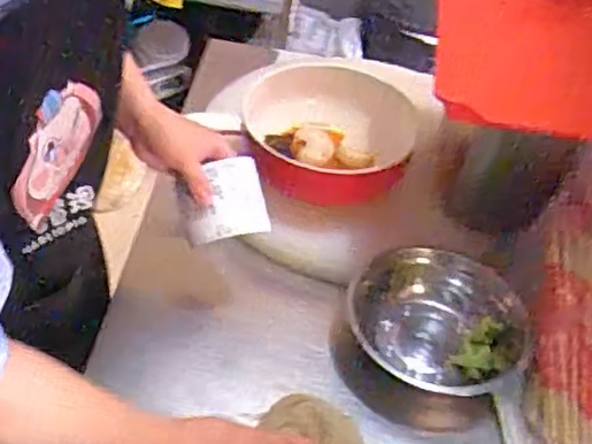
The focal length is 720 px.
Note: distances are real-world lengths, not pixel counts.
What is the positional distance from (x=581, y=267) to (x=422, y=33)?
3.850ft

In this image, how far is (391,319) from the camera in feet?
2.665

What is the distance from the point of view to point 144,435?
544mm

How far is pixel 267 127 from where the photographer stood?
3.373 feet

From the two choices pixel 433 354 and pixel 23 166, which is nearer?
pixel 23 166

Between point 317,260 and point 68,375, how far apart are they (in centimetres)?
38.5

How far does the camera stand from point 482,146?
2.661 feet

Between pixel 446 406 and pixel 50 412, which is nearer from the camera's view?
pixel 50 412

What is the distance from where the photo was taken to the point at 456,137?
32.36 inches

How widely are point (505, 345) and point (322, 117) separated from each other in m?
0.406

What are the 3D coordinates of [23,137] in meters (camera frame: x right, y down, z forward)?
(-0.200, -0.062, 0.519)

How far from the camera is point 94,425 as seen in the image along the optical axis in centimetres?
51.8

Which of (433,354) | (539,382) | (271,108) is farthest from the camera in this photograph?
(271,108)

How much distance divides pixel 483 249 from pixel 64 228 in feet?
1.449

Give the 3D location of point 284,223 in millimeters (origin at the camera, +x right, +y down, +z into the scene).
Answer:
(-14, 3, 848)

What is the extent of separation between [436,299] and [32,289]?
1.414 ft

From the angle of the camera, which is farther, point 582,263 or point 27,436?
point 582,263

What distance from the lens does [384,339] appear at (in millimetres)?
803

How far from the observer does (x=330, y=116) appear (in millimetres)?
1000

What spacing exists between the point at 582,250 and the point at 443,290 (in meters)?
0.142

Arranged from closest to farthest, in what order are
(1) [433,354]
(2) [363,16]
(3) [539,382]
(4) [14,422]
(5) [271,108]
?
(4) [14,422] < (3) [539,382] < (1) [433,354] < (5) [271,108] < (2) [363,16]

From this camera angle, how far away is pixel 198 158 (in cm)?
75.5

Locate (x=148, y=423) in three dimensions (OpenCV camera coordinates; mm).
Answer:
(-117, 161, 555)
